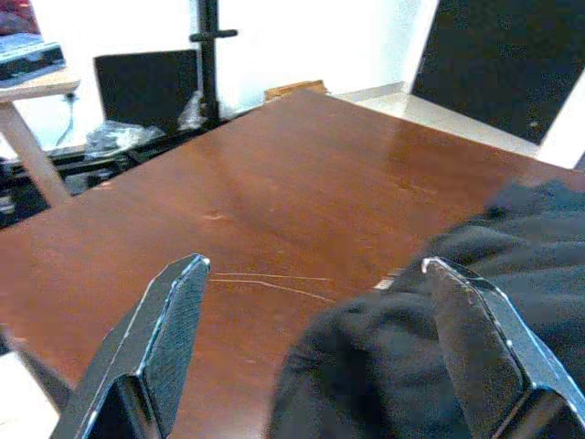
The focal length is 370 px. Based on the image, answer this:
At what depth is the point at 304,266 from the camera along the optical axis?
0.382m

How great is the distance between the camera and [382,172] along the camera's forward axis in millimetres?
557

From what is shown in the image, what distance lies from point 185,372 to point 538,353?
75 millimetres

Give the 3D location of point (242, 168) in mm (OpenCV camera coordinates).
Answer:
(-77, -71, 522)

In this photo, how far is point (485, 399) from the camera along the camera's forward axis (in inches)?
3.07

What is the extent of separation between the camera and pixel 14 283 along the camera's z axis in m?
0.337

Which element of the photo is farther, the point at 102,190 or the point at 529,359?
the point at 102,190

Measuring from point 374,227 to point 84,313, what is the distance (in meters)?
0.312

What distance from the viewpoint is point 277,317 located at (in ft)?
1.080

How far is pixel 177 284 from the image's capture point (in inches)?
3.46

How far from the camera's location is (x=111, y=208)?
1.407 ft

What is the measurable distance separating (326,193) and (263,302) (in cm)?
20.0

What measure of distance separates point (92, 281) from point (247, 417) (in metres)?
0.198

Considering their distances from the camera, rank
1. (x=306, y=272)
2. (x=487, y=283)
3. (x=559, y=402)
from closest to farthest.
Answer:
(x=559, y=402), (x=487, y=283), (x=306, y=272)

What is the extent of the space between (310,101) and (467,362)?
2.493 feet

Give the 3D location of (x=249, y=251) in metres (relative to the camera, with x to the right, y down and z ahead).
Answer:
(-0.051, 0.034, 0.389)

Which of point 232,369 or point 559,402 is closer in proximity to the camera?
point 559,402

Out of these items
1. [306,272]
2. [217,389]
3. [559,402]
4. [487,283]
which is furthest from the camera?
[306,272]

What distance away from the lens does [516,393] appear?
6.9cm

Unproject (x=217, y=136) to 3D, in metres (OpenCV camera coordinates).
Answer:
(-0.132, -0.135, 0.608)

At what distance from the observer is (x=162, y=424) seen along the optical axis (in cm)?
7.5

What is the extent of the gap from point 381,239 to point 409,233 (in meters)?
0.039
